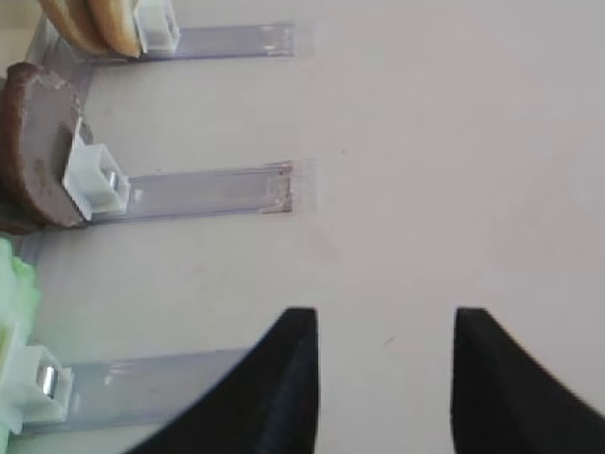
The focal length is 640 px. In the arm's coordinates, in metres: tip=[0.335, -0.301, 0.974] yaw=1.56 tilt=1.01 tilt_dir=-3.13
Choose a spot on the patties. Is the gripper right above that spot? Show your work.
Patties: at (28, 146)
Spot straight below the gripper: below the picture
Offset right in the picture: about -0.183 m
Offset up in the picture: about 0.177 m
Picture right, in the arm's axes = (cos(yaw), sin(yaw)) = (cos(1.56), sin(1.56)) = (0.011, 1.000)
Picture up, in the arm's axes = (-sin(yaw), cos(yaw)) = (-1.000, 0.011)
Move = offset right * picture right + offset up * picture up = -0.183 * (0.011, 1.000) + 0.177 * (-1.000, 0.011) = (-0.179, -0.181) m
Target = tip + move = (0.335, -0.301) + (-0.179, -0.181) = (0.156, -0.482) m
Distance to move = sqrt((-0.179)^2 + (-0.181)^2) = 0.255 m
Lined up (within 0.02 m)? 0.255 >= 0.02, so no
